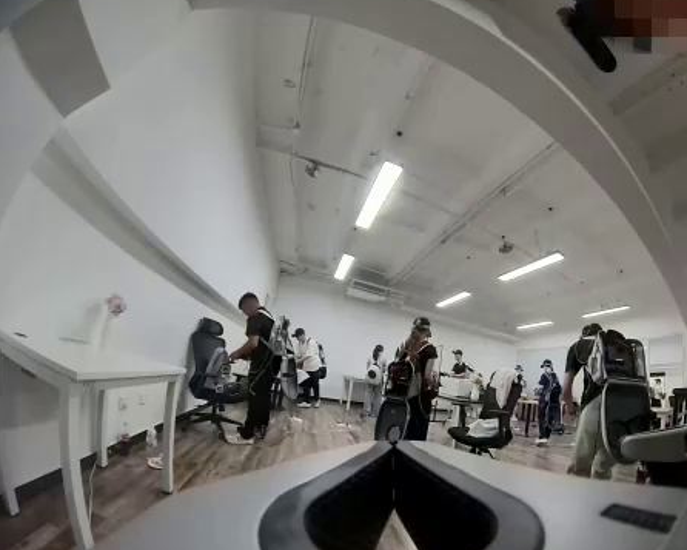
> Depth to the spot at pixel (x=416, y=127), please.
2.36 meters
> Camera-to-spot at pixel (x=284, y=221) range?
4.27 meters
> Is the spot at pixel (x=242, y=184) located more distant from the camera compared to the spot at pixel (x=533, y=335)? True or false?
False
> So which is further, the spot at pixel (x=194, y=415) or the spot at pixel (x=570, y=253)?
The spot at pixel (x=570, y=253)
> What's the camera's distance to the spot at pixel (x=375, y=393)?
4.35 meters
